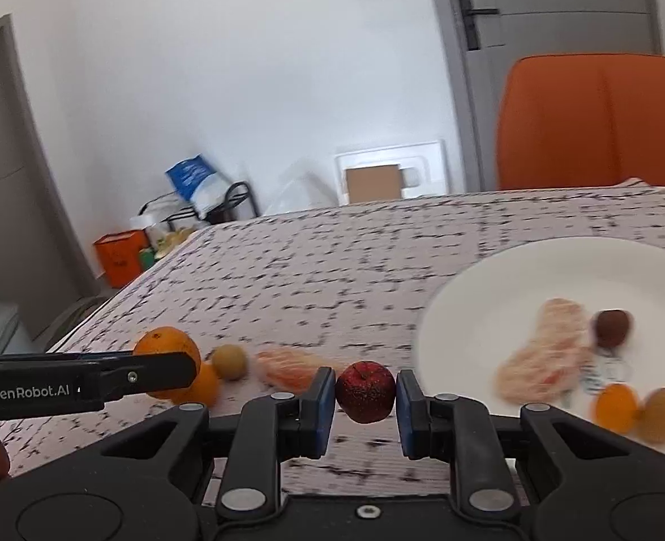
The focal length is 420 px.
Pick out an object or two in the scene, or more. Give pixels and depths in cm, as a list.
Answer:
- small dark red fruit [365,391]: 12.4 cm
- small orange fruit [615,406]: 13.9 cm
- peeled pinkish segment [549,349]: 20.4 cm
- yellowish fruit [660,414]: 14.0 cm
- dark brown fruit [612,328]: 20.2 cm

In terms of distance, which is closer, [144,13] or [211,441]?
[211,441]

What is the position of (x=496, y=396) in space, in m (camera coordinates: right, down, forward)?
(0.086, 0.067, 0.205)

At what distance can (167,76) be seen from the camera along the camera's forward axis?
1.86 m

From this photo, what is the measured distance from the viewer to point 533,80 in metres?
0.60

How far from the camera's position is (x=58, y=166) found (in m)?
2.23

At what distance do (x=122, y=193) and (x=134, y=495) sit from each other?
2.64 metres

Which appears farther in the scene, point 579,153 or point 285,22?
point 285,22

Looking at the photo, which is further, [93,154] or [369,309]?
[93,154]

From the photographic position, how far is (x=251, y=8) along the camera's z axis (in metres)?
1.57

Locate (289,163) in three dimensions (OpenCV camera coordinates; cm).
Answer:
(-20.0, -48.7, 188.6)

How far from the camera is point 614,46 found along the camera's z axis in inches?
45.01

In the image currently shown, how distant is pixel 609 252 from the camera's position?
24.6 cm

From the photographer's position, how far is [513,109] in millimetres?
606

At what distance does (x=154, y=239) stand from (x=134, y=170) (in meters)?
0.45

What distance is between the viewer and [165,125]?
2005mm

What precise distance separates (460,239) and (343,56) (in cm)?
145.2

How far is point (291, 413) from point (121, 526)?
5.5cm
